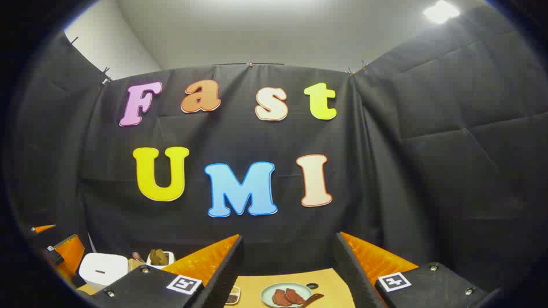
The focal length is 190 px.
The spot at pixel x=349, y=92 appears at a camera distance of 1132 mm.
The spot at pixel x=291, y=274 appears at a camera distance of 702 mm.
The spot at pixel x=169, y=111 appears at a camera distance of 918 mm.
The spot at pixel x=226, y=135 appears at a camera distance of 940 mm.
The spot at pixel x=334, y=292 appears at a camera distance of 498 mm.
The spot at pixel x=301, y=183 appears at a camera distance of 932 mm.
